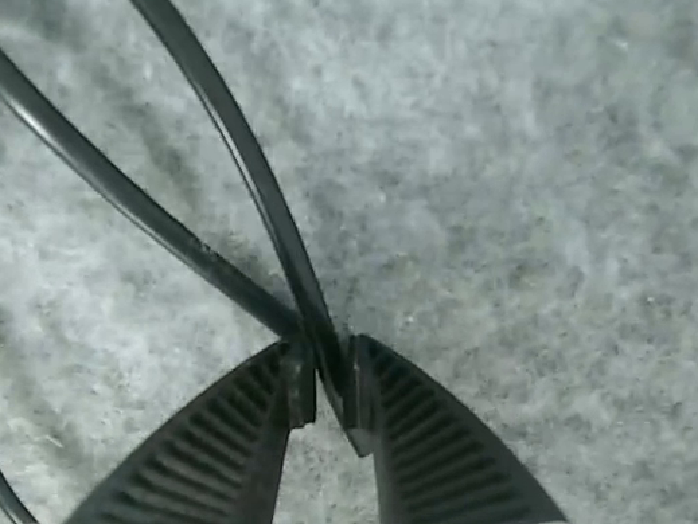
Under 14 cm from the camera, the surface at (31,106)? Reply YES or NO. YES
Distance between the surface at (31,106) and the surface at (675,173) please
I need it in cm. My estimate is 11.1 cm.
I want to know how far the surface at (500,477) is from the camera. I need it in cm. About 8.9 cm.
